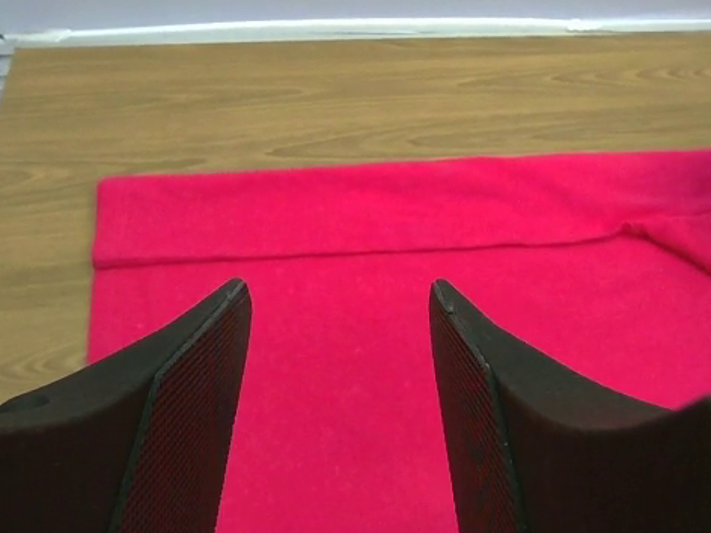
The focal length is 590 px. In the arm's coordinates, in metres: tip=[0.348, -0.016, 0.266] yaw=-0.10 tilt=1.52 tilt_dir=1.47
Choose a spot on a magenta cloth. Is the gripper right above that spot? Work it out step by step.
Magenta cloth: at (674, 273)
Where the gripper would land: (320, 502)
Offset right in the image ≈ 0.268 m
Offset up in the image ≈ 0.168 m
Image right, in the arm's axes = (cos(yaw), sin(yaw)) = (cos(-0.10), sin(-0.10)) = (0.995, -0.100)
Image up, in the arm's axes = (-sin(yaw), cos(yaw)) = (0.100, 0.995)
Move = offset right × image right + offset up × image up = 0.268 × (0.995, -0.100) + 0.168 × (0.100, 0.995) = (0.283, 0.140) m
Goal = tip + move = (0.348, -0.016) + (0.283, 0.140) = (0.631, 0.124) m
Length of the move = √(0.283² + 0.140²) = 0.316 m
Lined up (within 0.02 m)? 0.316 ≥ 0.02, so no
